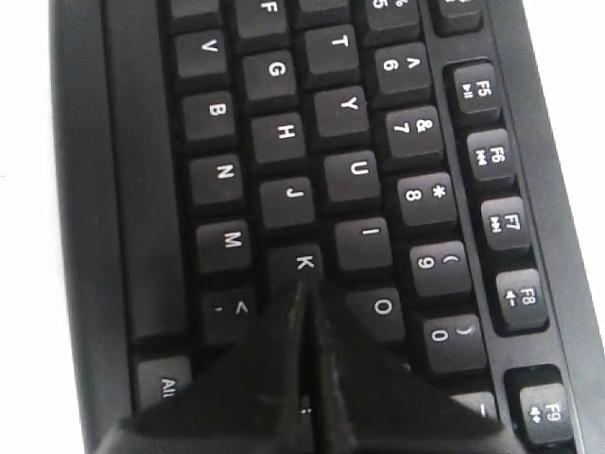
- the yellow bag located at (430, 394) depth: Can't see any yellow bag
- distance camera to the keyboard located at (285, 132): 5 in
